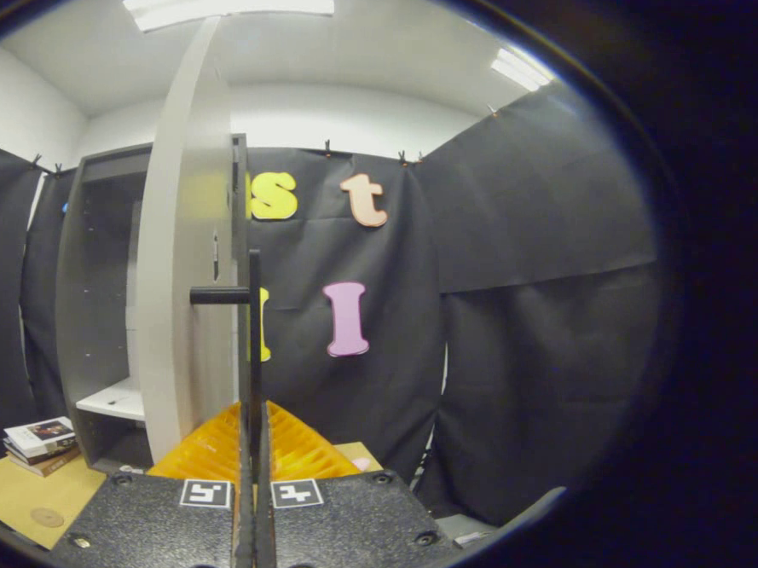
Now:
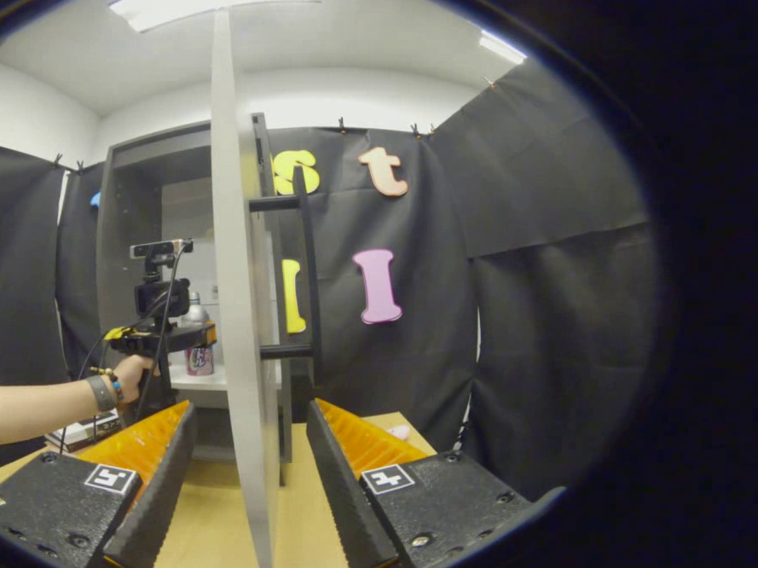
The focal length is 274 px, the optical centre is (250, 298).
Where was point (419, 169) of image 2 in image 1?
[401, 199]
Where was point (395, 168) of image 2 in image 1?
[376, 197]
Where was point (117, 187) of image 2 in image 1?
[84, 202]
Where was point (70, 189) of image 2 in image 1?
[45, 192]
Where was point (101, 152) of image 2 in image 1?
[78, 158]
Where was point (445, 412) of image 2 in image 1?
[406, 442]
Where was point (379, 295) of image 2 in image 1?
[346, 328]
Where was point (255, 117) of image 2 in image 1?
[235, 138]
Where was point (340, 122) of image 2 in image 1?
[326, 145]
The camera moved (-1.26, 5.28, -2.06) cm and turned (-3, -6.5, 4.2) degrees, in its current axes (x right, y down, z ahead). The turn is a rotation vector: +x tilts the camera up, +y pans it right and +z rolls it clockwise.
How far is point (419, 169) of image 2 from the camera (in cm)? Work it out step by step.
Match in image 1: (401, 199)
Lens distortion: too large to triangulate
Depth by eye ≈ 84.8 cm
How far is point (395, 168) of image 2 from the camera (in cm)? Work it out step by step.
Match in image 1: (376, 197)
Lens distortion: too large to triangulate
Depth by eye ≈ 88.9 cm
